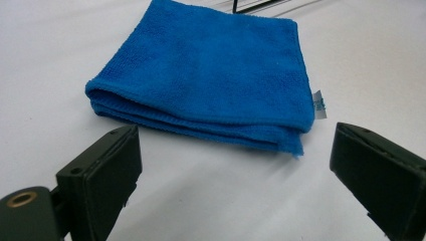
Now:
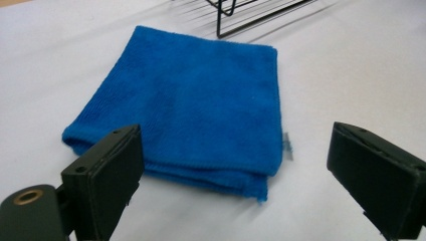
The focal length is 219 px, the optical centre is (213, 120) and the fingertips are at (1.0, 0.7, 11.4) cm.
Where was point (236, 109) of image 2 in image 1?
[262, 73]
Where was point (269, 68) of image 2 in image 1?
[291, 38]
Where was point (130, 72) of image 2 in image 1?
[150, 37]
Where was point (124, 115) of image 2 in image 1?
[147, 74]
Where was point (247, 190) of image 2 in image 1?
[283, 144]
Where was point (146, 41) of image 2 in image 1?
[164, 11]
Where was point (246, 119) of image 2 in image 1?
[273, 82]
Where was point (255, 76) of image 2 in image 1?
[277, 46]
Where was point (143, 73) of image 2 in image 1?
[163, 39]
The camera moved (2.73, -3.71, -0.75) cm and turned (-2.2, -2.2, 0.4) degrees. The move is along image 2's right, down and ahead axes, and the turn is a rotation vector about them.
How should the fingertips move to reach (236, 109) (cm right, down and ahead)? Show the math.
Match in image 1: (262, 73)
Lens distortion: small
Corrected for the turn = (262, 73) rotated by (2.2, 2.2, -0.4) degrees = (271, 63)
Parallax in y = 63 − 109 = -46 px
Pixels from centre = 63 − 120 = -57 px
Depth = (focal length × move down − pixels from centre × move ahead) ÷ parallax = (219 × (-3.71) − (-57) × (-0.75)) ÷ (-46) = (-812.49 − 42.75) ÷ (-46) = -855.24 ÷ (-46) = 18.6 cm
Right of the camera = (x − centre x) × depth ÷ focal length = (236 − 213) × 18.6 ÷ 219 = 2.0 cm
Down from the camera = (y − centre y) × depth ÷ focal length = (109 − 120) × 18.6 ÷ 219 = -0.9 cm
Offset = (right, down, depth) − fingertips = (2.0, -0.9, 18.6) − (1.0, 0.7, 11.4) = (1.0, -1.6, 7.2) cm
If I closed now, would that point be between the fingertips? no
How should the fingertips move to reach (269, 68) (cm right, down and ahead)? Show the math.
Match in image 1: (291, 38)
Lens distortion: small
Corrected for the turn = (291, 38) rotated by (2.2, 2.2, -0.4) degrees = (301, 26)
Parallax in y = 26 − 68 = -42 px
Pixels from centre = 26 − 120 = -94 px
Depth = (focal length × move down − pixels from centre × move ahead) ÷ parallax = (219 × (-3.71) − (-94) × (-0.75)) ÷ (-42) = (-812.49 − 70.5) ÷ (-42) = -882.99 ÷ (-42) = 21.0 cm
Right of the camera = (x − centre x) × depth ÷ focal length = (269 − 213) × 21.0 ÷ 219 = 5.4 cm
Down from the camera = (y − centre y) × depth ÷ focal length = (68 − 120) × 21.0 ÷ 219 = -5.0 cm
Offset = (right, down, depth) − fingertips = (5.4, -5.0, 21.0) − (1.0, 0.7, 11.4) = (4.4, -5.7, 9.6) cm
If I closed now, would that point be between the fingertips? no
